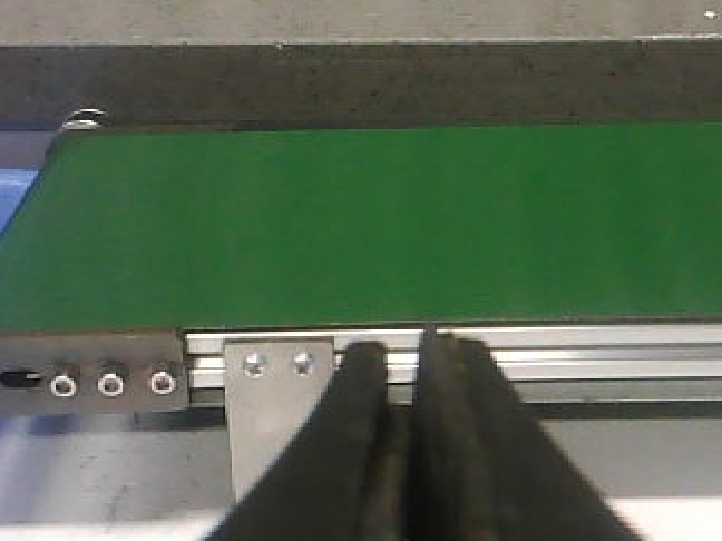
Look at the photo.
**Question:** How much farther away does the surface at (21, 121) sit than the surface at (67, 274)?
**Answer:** 14.7 centimeters

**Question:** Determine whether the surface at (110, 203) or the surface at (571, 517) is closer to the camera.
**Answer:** The surface at (571, 517)

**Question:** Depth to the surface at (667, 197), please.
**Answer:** 40.4 centimeters

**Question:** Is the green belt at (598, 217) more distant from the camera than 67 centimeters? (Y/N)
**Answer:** N

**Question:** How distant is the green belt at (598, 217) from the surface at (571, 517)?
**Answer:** 32.0 centimeters

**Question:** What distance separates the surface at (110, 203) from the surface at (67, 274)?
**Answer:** 5.1 centimeters

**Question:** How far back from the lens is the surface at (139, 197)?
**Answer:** 41.6 centimeters

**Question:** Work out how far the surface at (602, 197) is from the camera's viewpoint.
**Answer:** 40.6 centimeters

